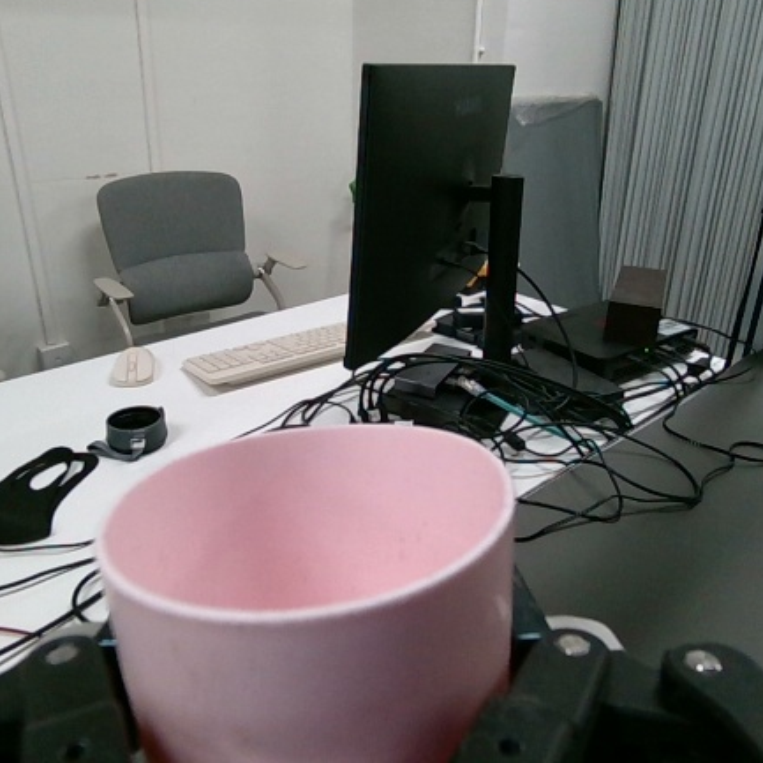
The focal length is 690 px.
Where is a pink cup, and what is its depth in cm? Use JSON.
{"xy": [309, 571], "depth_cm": 15.0}
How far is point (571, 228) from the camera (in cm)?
249.8
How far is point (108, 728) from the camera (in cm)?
8.7
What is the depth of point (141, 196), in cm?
203.6
